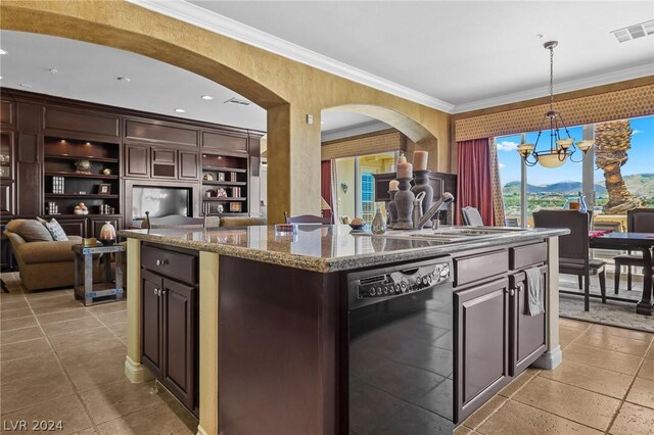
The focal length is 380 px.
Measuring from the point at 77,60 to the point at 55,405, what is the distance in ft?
14.0

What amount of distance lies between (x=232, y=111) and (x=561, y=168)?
570 centimetres

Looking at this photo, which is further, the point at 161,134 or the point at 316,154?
the point at 161,134

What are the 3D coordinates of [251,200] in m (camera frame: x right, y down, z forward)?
(-1.80, -0.40, 9.08)

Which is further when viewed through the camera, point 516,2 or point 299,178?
point 299,178

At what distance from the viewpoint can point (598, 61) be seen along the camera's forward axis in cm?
468

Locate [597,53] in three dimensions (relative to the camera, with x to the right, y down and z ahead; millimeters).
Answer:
(3173, -1926, 4445)

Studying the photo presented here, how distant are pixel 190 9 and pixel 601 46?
4.39m

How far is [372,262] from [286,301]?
0.96ft

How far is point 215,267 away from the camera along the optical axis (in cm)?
149

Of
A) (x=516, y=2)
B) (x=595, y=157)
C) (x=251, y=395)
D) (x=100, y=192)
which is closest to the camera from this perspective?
(x=251, y=395)

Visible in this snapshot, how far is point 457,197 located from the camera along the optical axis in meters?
6.73

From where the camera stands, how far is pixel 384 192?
20.4ft

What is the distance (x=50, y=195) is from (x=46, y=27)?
4.22 m

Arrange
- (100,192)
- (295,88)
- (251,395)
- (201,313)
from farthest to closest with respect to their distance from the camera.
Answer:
(100,192) > (295,88) > (201,313) > (251,395)

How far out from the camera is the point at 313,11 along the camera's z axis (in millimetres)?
3521

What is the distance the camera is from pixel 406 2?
11.1ft

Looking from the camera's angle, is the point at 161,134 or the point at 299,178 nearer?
the point at 299,178

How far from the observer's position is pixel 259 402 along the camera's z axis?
1.29 metres

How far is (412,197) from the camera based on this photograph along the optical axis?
2184 mm

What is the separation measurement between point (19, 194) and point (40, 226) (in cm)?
178

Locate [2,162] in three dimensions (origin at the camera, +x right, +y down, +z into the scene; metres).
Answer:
(-4.99, -0.84, 5.83)

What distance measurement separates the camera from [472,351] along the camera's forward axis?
5.47 ft
